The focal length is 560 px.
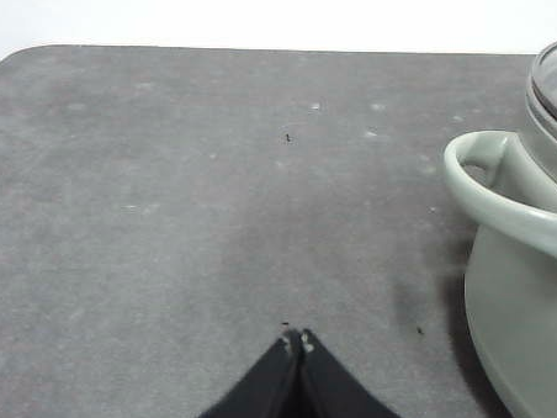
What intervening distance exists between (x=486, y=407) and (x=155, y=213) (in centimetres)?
24.9

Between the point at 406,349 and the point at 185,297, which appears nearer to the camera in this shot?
the point at 406,349

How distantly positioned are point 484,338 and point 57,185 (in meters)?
0.329

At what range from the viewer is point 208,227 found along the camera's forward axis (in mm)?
384

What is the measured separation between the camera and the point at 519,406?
0.222 m

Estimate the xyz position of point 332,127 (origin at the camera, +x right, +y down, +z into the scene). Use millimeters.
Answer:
(51, -77, 534)

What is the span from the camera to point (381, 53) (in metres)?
0.738

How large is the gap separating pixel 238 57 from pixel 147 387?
1.736 feet

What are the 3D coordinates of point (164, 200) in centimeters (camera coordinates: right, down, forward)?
(-8.4, -0.6, 41.5)

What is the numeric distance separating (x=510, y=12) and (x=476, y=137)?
1.960ft

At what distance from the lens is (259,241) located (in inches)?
14.54

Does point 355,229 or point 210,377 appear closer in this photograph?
point 210,377

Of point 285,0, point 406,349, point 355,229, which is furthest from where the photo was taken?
point 285,0

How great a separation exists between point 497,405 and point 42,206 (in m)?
0.322

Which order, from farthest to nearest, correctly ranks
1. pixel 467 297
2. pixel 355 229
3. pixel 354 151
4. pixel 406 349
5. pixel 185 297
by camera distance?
pixel 354 151
pixel 355 229
pixel 185 297
pixel 406 349
pixel 467 297

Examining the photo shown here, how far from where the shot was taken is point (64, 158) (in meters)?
0.472

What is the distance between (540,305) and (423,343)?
9.6 centimetres

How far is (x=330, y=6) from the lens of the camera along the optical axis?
72.4 cm

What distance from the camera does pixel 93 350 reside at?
285 millimetres

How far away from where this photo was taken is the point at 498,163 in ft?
0.730

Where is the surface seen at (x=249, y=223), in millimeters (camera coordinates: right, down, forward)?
(-20, 10, 387)

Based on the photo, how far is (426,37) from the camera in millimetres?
742

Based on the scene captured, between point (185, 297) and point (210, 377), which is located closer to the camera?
point (210, 377)
